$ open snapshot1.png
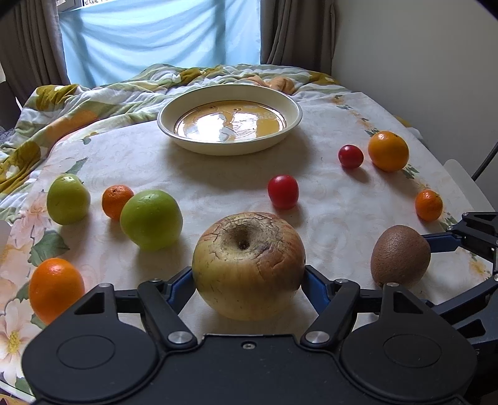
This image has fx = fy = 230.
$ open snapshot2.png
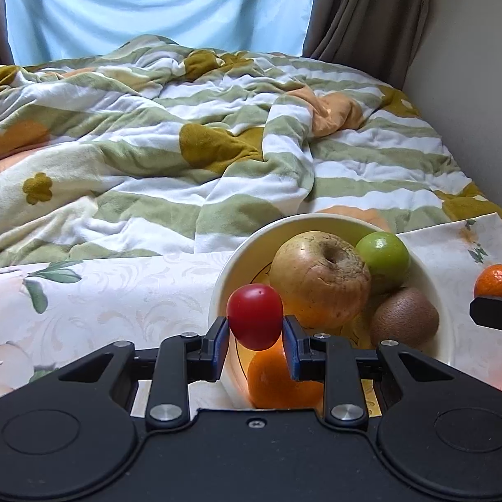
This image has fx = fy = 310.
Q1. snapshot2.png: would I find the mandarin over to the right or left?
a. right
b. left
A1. a

